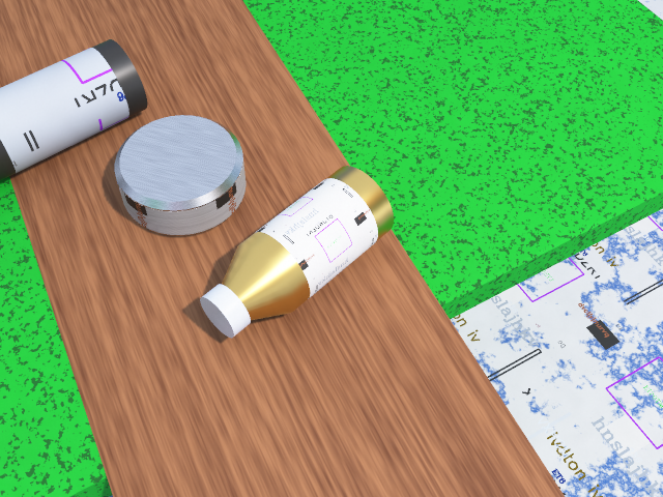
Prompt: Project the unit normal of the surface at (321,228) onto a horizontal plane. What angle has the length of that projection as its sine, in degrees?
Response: 22°

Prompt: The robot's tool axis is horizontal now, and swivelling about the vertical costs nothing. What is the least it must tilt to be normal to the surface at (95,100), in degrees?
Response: 29°

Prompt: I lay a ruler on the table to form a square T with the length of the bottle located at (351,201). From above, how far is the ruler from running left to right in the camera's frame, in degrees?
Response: 44°

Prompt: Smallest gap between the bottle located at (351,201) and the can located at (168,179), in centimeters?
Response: 3.9 cm

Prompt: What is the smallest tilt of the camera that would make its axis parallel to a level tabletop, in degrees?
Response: 54°

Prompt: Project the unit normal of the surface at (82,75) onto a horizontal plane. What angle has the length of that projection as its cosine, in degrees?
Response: 70°

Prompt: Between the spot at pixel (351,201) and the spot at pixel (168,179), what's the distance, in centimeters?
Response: 12.3 cm

